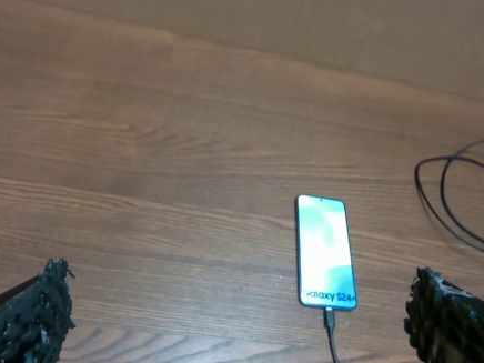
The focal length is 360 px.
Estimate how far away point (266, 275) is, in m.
0.457
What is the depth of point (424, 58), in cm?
72.7
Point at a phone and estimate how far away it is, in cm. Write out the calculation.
Position in the image: (326, 274)
Edges: (324, 198), (328, 307)
Span in pixels = √((328 - 324)² + (307 - 198)²) = 109 px
True span ≈ 15.4 cm
Depth = focal length × true span / span in pixels = 360 × 15.4 / 109 = 50.9 cm
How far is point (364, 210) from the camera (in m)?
0.552
